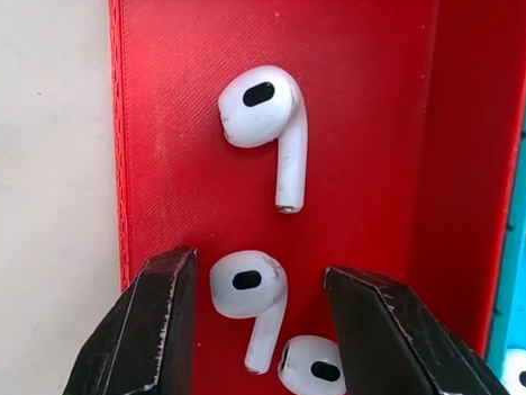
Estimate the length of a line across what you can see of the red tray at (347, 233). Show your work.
Real size ≈ 8.5 cm
Edges: (120, 233), (502, 233)
Size in the image = 502 − 120 = 382 px
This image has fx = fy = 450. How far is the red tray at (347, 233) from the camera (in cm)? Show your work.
Distance = focal length × real size / size in the image = 450 × 8.5 / 382 = 10.0 cm
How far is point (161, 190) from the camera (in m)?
0.109
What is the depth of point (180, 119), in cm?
10.6
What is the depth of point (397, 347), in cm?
7.0
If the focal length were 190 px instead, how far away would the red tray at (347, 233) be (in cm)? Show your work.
Distance = focal length × real size / size in the image = 190 × 8.5 / 382 = 4.2 cm
